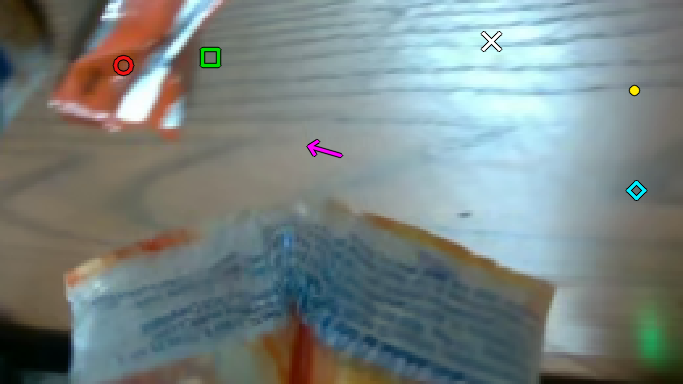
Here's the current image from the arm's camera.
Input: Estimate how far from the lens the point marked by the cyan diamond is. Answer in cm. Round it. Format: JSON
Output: {"estimate_cm": 23}
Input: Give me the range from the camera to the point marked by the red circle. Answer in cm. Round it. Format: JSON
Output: {"estimate_cm": 19}
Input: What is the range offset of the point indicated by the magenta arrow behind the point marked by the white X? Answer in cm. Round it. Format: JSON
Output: {"estimate_cm": 5}
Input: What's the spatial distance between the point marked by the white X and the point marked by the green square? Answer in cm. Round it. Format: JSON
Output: {"estimate_cm": 10}
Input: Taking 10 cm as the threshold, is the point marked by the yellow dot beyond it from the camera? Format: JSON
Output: {"estimate": true}
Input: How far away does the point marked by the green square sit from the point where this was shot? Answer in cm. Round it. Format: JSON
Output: {"estimate_cm": 22}
